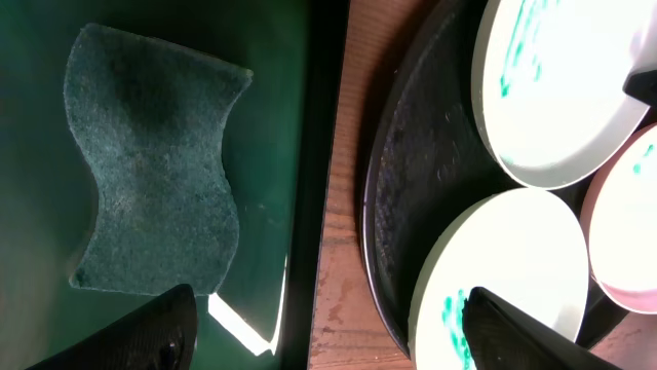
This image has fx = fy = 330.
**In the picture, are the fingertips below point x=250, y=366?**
No.

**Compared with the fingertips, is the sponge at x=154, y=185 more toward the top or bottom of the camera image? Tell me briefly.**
The sponge at x=154, y=185 is nearer the top of the camera image than the fingertips.

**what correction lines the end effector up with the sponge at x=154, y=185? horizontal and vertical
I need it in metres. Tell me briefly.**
I'd say 0.078 meters left and 0.007 meters up.

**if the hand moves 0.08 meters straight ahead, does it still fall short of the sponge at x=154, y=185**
no

